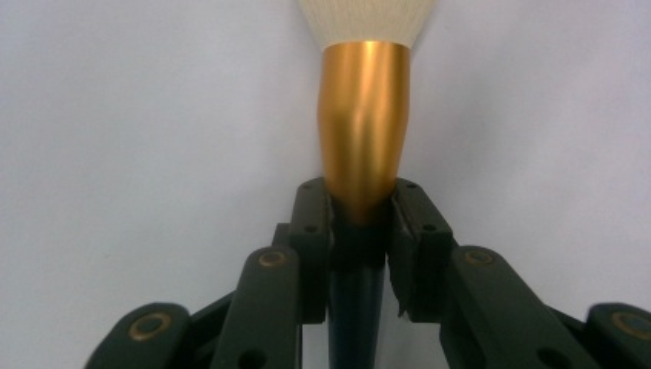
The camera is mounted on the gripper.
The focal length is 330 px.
Estimate the distance that separates the spot at pixel [26, 188] and the round brush @ [361, 146]. A rough figure will do.
Answer:
I'd say 4 inches.
The spot at pixel [427, 36] is how far from the spot at pixel [588, 80]? A rough figure will do.
Answer:
Approximately 2 inches.
depth from camera for the round brush @ [361, 146]
A rough figure will do.
Answer:
Around 3 inches.
Could you estimate how far the spot at pixel [588, 80] is from the camera? A rough figure will do.
Answer:
That's 5 inches.
Which has more distance from the camera: the spot at pixel [598, 222] or the spot at pixel [373, 146]?
Answer:
The spot at pixel [598, 222] is further.
What distance separates the spot at pixel [427, 36] from the camera? A rough figure will do.
Answer:
The spot at pixel [427, 36] sits about 4 inches away.
What is the distance between the camera and the spot at pixel [95, 22]? A rough figure will do.
Answer:
About 4 inches from the camera.
